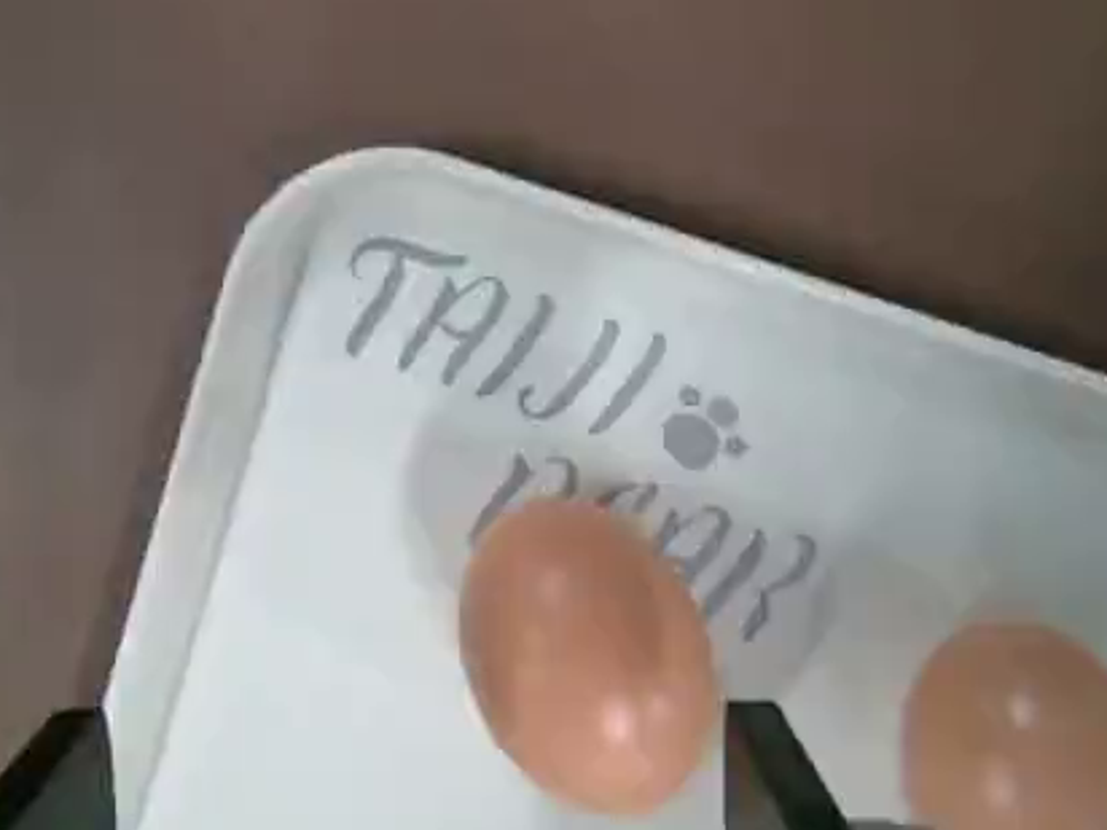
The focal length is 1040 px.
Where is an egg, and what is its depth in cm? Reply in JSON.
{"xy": [579, 624], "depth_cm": 17.1}
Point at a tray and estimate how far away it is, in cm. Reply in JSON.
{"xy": [447, 339], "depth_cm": 20.5}
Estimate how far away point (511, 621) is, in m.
0.175
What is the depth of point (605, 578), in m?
0.175
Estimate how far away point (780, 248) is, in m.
0.202
